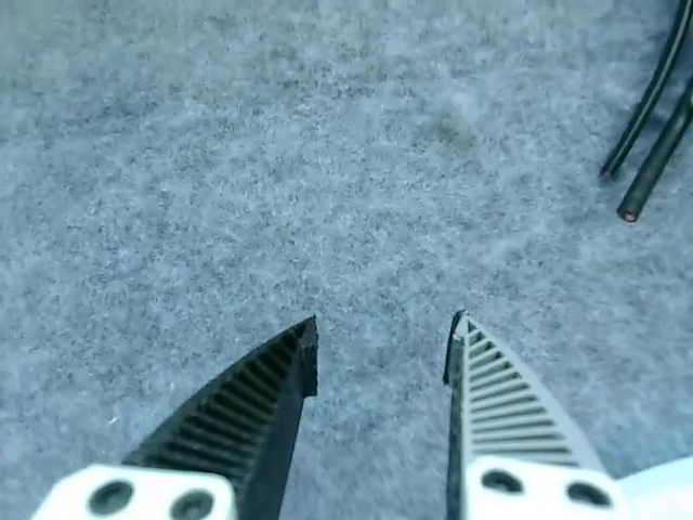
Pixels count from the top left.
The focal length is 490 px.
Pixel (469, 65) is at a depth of 6 in.
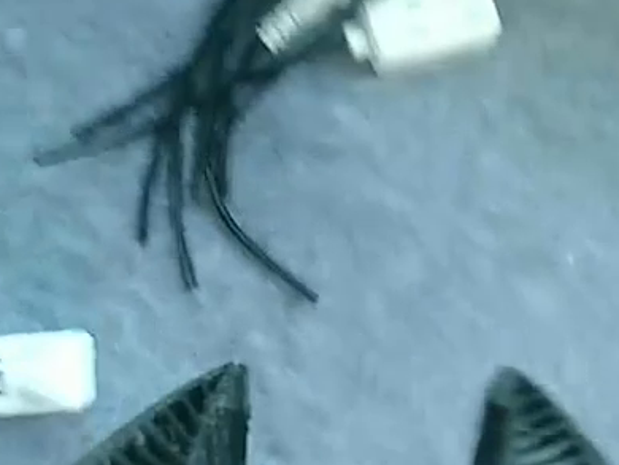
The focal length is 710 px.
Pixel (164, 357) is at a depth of 11 in.
